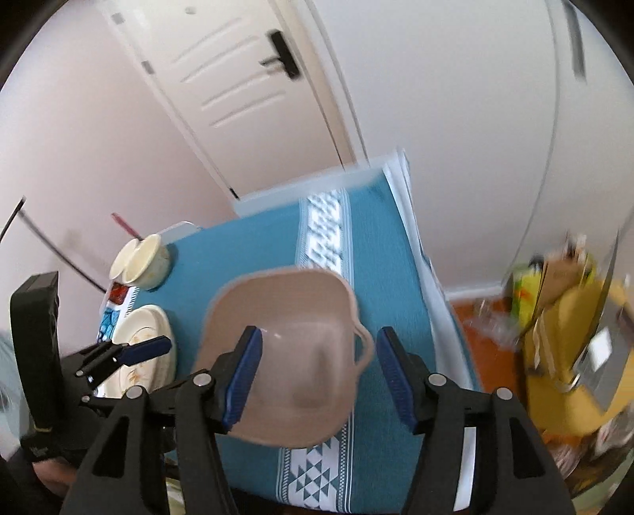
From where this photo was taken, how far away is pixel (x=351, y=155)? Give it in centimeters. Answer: 121.7 centimeters
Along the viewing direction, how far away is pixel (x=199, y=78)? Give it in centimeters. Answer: 84.1 centimeters
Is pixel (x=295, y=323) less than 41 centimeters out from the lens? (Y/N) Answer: Y
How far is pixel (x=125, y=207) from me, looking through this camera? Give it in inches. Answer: 31.9 inches
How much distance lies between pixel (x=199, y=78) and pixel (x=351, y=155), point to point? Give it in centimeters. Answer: 94.1 centimeters
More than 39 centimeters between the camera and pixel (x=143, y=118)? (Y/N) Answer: Y
